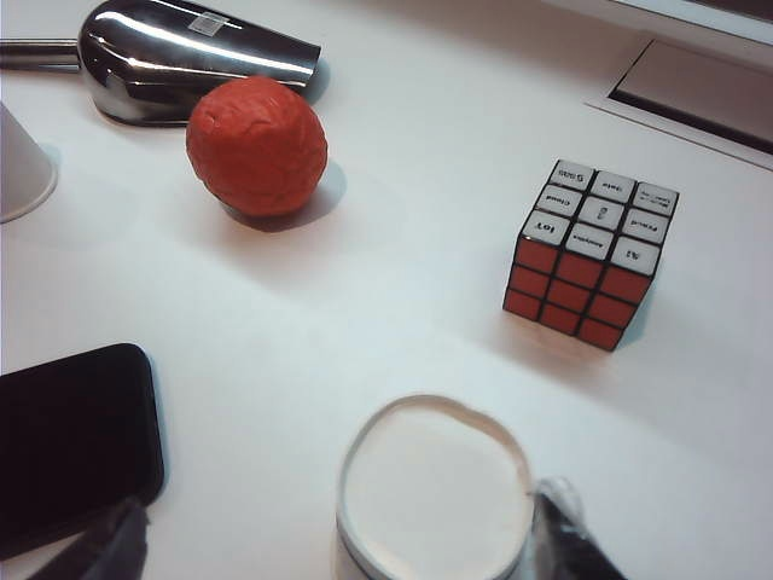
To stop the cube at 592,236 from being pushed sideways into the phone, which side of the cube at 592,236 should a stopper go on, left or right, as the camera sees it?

left

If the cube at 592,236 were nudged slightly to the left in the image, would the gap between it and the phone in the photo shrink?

yes

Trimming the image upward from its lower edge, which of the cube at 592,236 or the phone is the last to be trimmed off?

the cube

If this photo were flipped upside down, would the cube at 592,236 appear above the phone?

no

